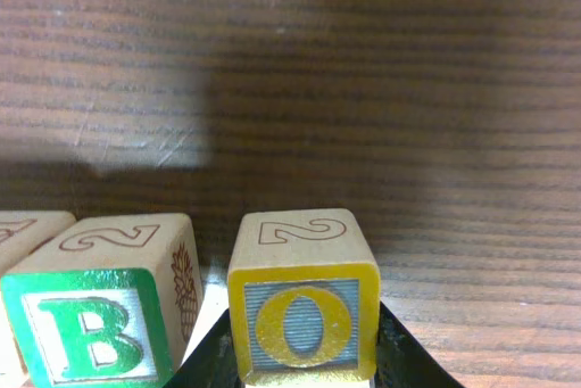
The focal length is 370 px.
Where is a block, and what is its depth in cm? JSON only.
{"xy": [303, 271], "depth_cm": 7.6}
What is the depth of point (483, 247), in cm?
10.5
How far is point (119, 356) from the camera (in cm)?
7.5
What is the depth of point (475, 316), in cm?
11.2
